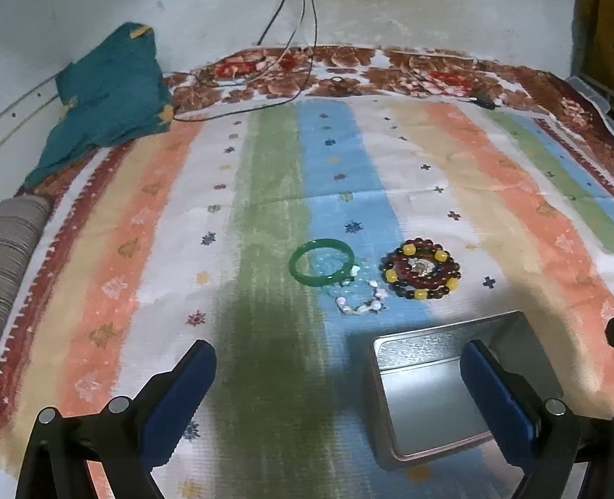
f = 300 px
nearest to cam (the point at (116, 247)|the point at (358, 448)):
point at (358, 448)
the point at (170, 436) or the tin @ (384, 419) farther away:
tin @ (384, 419)
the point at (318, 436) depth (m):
0.21
